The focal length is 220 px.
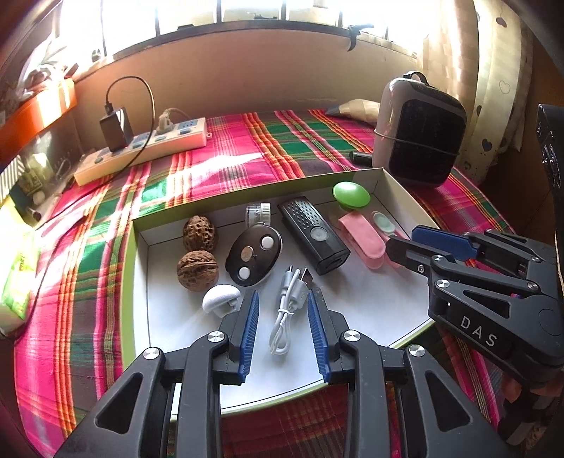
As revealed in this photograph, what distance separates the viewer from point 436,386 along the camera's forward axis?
46mm

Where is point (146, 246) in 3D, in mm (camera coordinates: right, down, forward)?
(-119, 6, 164)

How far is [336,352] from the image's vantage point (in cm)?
7.2

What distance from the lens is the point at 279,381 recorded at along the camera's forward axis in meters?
0.111

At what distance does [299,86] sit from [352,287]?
475 millimetres

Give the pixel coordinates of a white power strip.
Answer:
(165,144)

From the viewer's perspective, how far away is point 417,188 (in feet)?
0.783

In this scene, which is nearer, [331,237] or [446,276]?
[446,276]

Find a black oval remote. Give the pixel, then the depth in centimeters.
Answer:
[254, 259], 14.4 centimeters

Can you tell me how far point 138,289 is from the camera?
130mm

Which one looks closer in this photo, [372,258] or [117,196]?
[372,258]

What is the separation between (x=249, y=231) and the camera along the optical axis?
6.11 inches

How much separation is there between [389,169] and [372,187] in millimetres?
39

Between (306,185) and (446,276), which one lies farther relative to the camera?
(306,185)

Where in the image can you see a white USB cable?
[287, 310]

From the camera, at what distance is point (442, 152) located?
0.188 m

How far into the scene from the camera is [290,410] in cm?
9.9

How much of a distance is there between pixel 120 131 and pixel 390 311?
0.411m

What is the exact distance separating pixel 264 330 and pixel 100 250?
185 mm

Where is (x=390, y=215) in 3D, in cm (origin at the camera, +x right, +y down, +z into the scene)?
(11.0, -2.4, 20.0)

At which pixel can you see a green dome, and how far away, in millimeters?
[350, 194], 171 millimeters
